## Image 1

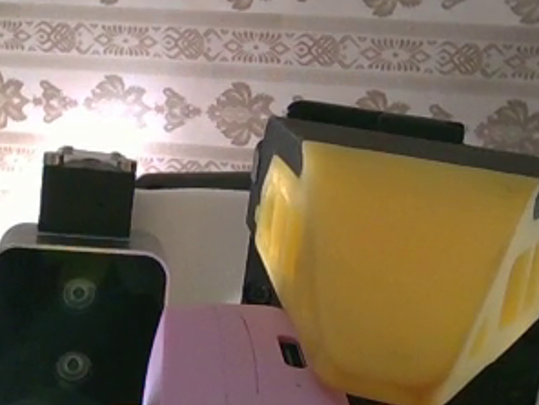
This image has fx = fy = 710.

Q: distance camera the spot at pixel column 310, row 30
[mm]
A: 687
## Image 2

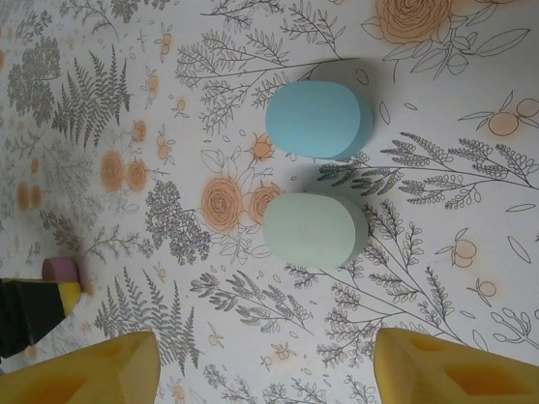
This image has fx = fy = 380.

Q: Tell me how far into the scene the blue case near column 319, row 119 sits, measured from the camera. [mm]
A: 199
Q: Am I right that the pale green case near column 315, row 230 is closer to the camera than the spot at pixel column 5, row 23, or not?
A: Yes.
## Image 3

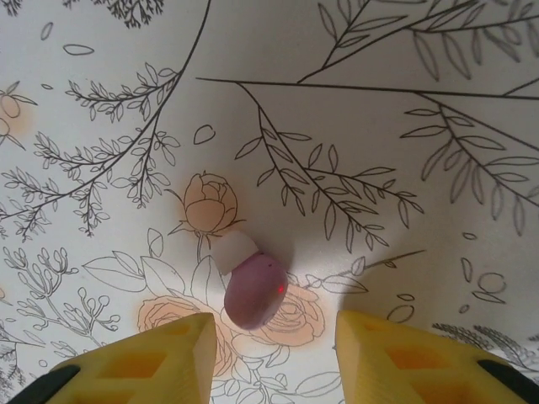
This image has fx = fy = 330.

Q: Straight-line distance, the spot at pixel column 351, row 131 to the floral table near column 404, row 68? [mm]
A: 16
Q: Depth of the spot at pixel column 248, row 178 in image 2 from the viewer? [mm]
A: 261
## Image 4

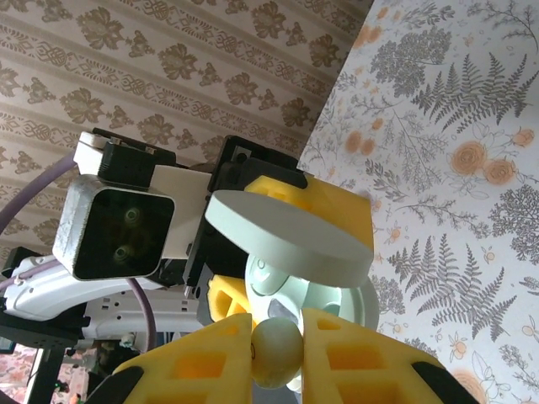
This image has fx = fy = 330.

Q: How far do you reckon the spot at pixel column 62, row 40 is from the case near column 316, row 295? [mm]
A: 654
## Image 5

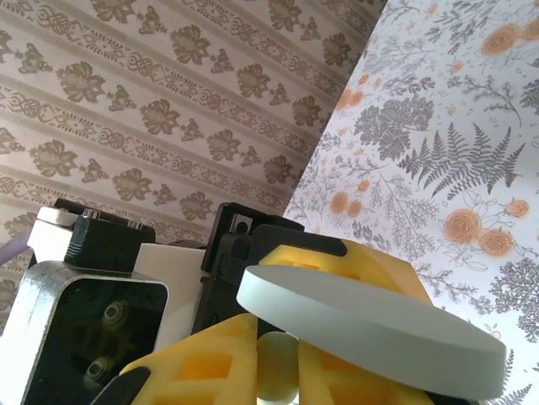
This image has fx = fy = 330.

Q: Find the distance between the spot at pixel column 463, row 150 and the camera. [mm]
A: 398
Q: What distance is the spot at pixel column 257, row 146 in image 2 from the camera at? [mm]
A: 255
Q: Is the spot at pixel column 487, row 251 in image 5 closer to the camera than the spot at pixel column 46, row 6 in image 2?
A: Yes.
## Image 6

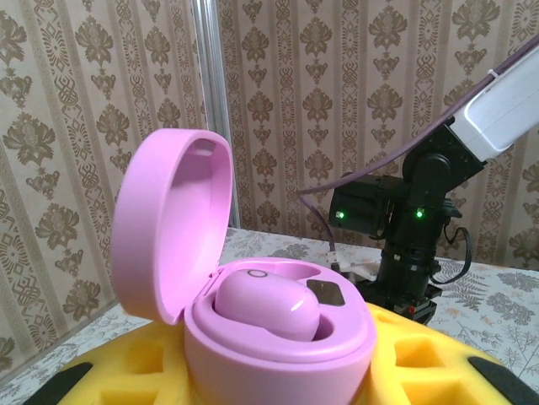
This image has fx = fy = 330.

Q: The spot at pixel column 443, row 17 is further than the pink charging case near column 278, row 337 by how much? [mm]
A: 509
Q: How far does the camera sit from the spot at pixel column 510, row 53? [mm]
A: 542
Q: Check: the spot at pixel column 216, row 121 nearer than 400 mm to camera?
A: No.
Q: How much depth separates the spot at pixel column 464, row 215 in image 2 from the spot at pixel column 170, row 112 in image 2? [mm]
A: 125
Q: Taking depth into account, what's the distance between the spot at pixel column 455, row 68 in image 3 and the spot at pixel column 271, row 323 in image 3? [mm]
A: 83
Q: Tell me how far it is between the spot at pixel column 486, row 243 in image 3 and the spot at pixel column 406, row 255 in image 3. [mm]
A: 17
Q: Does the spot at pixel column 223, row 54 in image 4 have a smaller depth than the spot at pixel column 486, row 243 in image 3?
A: No.
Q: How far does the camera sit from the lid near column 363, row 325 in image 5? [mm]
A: 59
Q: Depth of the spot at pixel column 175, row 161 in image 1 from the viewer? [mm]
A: 765
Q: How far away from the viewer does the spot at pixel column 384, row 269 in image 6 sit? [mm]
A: 384
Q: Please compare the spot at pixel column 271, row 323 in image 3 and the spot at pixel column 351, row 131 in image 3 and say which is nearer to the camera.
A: spot at pixel column 351, row 131 in image 3
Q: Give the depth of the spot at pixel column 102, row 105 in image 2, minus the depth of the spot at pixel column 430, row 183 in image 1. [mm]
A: 275
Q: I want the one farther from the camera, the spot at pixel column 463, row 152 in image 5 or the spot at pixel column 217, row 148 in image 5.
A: spot at pixel column 217, row 148 in image 5
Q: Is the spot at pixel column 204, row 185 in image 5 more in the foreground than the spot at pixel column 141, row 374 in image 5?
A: No.
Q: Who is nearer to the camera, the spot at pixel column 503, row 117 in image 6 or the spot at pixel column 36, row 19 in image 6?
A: spot at pixel column 503, row 117 in image 6
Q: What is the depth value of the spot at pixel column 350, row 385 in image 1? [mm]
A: 88
